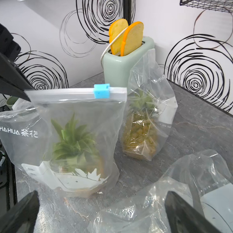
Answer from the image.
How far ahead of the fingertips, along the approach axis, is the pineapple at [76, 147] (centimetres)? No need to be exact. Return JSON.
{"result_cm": 11}
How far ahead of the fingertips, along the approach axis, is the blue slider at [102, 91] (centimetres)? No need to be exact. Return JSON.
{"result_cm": 8}
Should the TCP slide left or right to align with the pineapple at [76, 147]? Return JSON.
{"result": "left"}
